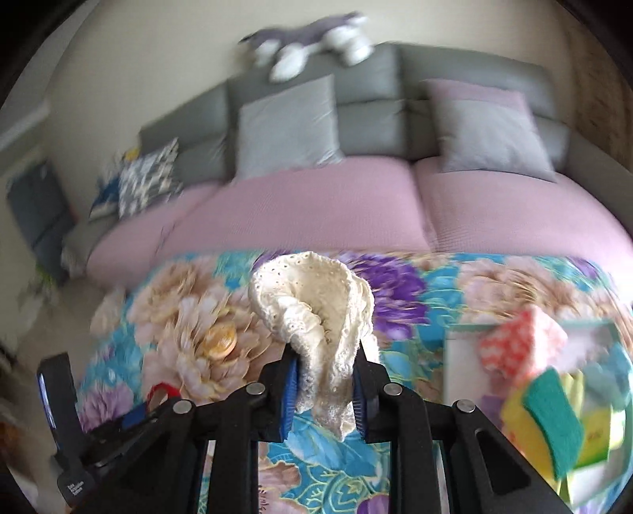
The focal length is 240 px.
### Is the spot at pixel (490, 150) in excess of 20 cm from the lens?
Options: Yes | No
Yes

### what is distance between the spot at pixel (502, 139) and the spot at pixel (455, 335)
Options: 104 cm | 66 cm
66 cm

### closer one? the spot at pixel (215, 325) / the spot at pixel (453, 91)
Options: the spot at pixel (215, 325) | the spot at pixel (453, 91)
the spot at pixel (215, 325)

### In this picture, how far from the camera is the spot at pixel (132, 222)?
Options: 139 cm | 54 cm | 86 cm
86 cm

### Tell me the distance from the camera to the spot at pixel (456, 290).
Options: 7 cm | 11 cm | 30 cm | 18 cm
30 cm

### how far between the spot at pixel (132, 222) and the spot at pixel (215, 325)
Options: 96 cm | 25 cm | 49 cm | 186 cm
96 cm

